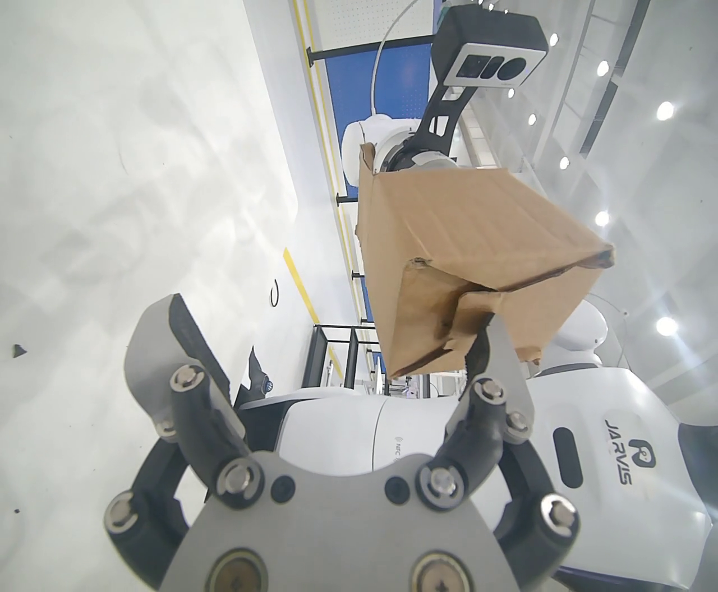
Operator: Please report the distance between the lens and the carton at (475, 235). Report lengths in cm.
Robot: 10.5 centimeters
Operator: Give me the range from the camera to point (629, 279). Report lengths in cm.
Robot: 328.5 centimeters
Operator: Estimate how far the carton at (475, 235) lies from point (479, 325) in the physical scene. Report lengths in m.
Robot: 0.041 meters
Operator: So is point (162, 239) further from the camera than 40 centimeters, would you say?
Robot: No
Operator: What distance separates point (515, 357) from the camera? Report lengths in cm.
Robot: 9.5 centimeters
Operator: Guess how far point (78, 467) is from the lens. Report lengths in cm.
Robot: 17.7 centimeters
